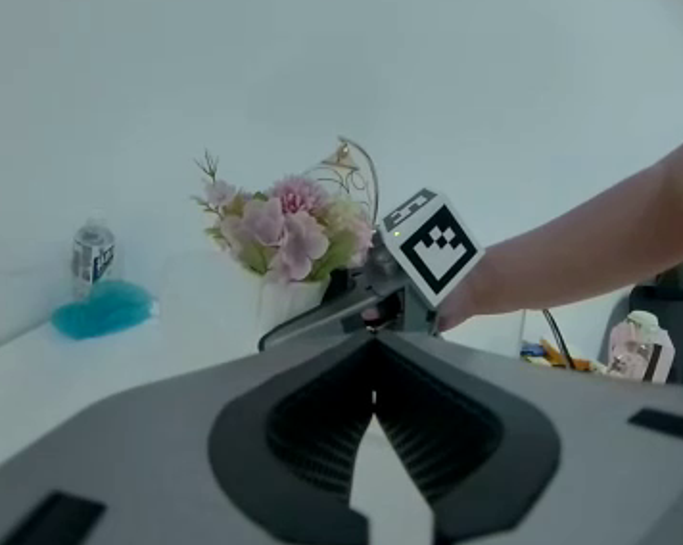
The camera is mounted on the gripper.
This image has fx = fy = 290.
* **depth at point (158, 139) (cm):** 51.0
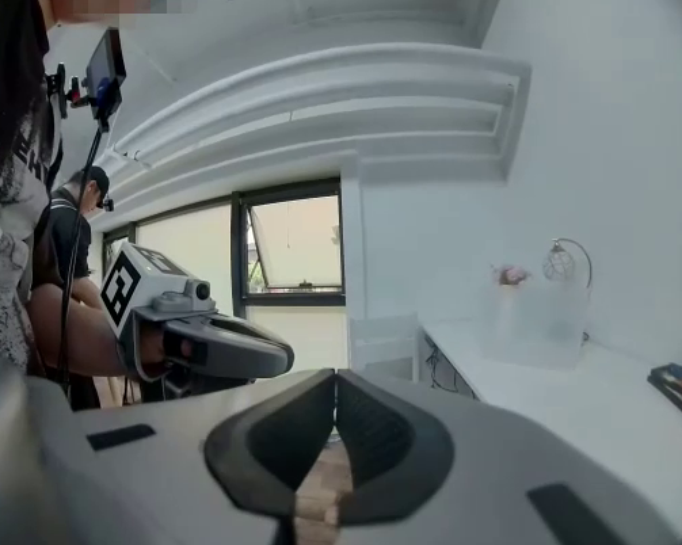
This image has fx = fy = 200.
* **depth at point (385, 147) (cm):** 113.3
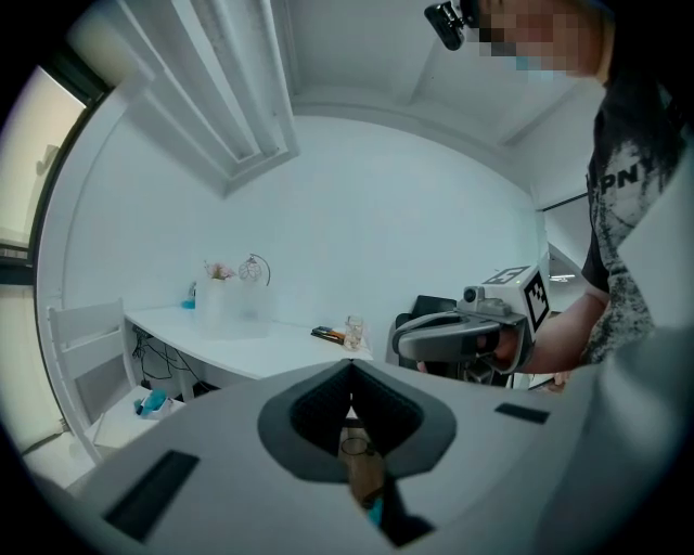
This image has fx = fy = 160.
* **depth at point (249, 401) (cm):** 5.4
